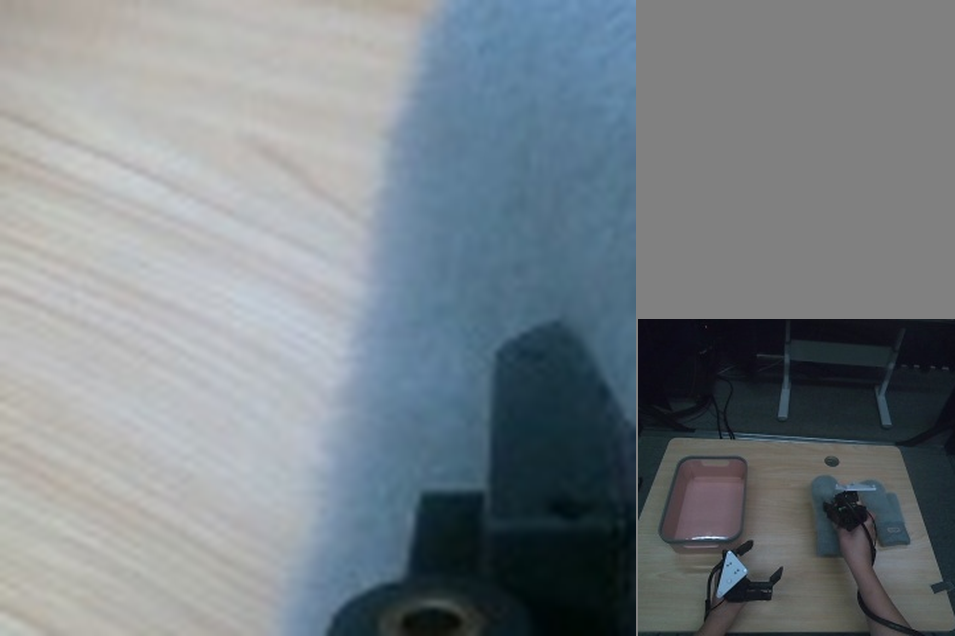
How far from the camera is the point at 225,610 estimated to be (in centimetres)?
20.2

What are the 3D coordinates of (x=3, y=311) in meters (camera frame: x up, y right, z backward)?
(0.001, -0.056, -0.246)

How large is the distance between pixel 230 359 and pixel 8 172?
0.226 feet

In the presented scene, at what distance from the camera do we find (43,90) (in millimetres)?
276

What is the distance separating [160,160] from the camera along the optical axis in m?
0.26

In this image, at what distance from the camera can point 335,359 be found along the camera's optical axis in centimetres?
22.3

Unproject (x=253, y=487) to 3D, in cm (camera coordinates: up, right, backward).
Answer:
(-2.8, -1.0, -21.3)

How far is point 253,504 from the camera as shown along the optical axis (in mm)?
211

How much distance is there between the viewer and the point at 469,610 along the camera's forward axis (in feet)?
0.23

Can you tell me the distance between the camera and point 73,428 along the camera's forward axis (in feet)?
0.75

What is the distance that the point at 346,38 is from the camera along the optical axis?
264mm

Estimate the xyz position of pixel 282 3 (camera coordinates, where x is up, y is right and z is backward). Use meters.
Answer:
(0.066, -0.006, -0.274)

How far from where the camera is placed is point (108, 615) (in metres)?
0.21
